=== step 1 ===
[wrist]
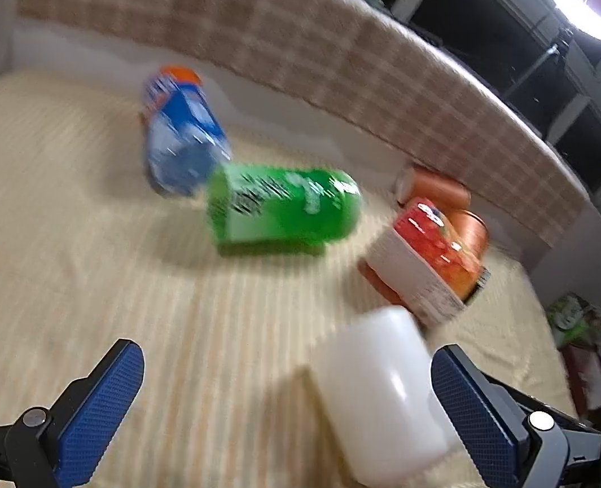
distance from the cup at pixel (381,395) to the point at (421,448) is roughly 3.7 centimeters
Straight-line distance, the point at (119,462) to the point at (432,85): 44.4 centimeters.
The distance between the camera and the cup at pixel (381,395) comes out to 16.4 centimeters.
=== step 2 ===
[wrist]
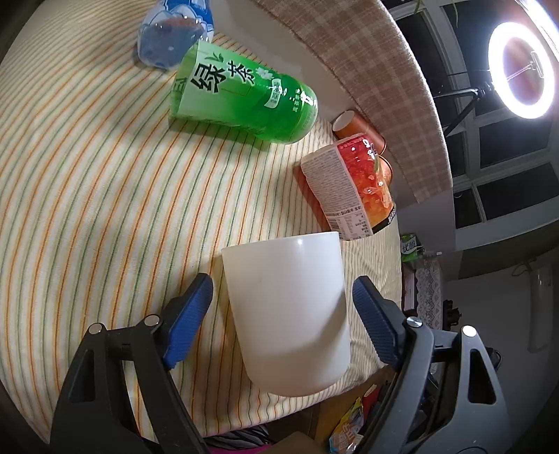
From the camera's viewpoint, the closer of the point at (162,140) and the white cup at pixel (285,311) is the white cup at pixel (285,311).
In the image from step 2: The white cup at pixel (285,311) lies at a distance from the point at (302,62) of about 31.5 centimeters.
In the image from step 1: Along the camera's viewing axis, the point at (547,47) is 91.8 centimeters out.
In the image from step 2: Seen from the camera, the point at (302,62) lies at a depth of 24.8 centimeters.
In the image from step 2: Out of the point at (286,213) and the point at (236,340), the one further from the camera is the point at (286,213).
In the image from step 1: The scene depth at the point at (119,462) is 13.0 centimeters.
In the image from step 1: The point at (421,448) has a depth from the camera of 14.6 centimeters.
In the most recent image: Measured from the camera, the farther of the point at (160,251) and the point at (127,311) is the point at (160,251).
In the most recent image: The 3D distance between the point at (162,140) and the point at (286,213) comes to 12.7 centimeters.
